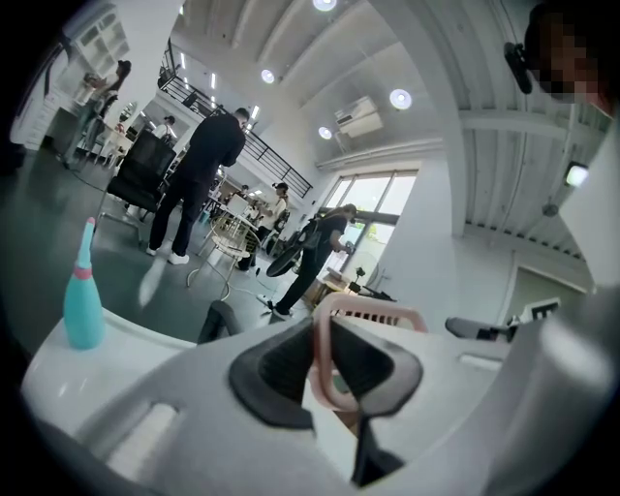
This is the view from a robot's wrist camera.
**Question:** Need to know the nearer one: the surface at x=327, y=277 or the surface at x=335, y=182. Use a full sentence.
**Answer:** Between the surface at x=327, y=277 and the surface at x=335, y=182, the one closer to the camera is the surface at x=327, y=277.

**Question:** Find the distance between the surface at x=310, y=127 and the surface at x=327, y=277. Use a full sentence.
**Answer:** A string stretched from the surface at x=310, y=127 to the surface at x=327, y=277 would measure 20.7 ft.

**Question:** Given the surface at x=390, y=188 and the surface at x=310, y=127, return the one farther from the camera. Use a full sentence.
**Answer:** Of the surface at x=390, y=188 and the surface at x=310, y=127, the more distant from the viewpoint is the surface at x=310, y=127.

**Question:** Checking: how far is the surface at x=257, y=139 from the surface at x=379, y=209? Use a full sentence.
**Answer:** Going straight from the surface at x=257, y=139 to the surface at x=379, y=209 covers 16.8 ft.

